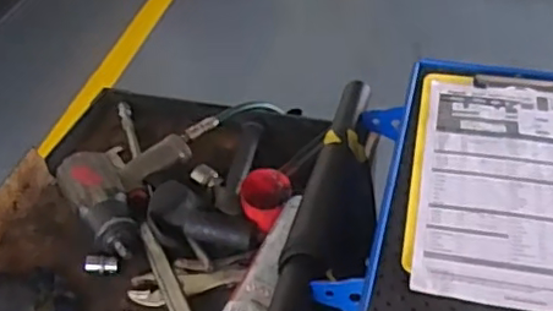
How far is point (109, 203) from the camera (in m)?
0.900
